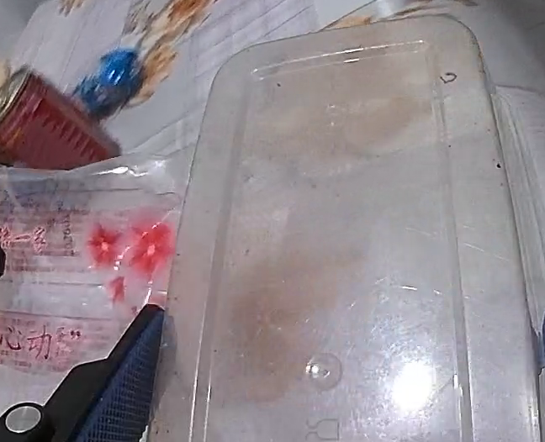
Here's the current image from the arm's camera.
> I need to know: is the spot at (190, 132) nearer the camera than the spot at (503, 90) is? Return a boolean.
false
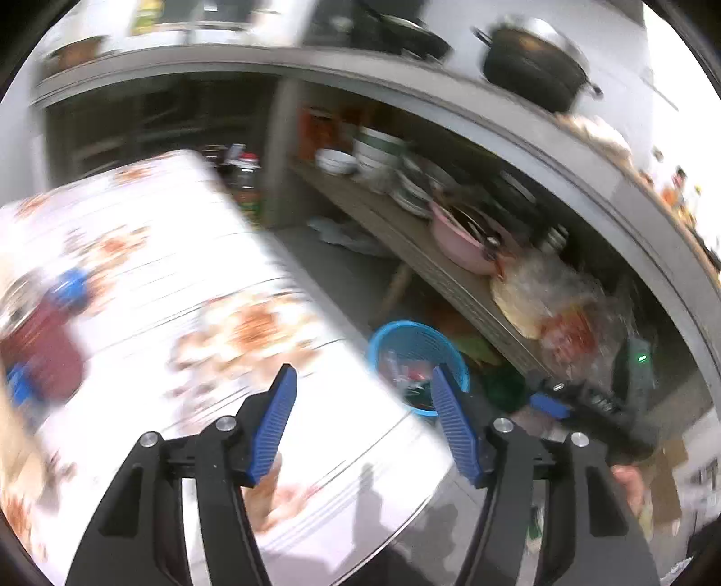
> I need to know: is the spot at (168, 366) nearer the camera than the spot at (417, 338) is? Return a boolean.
true
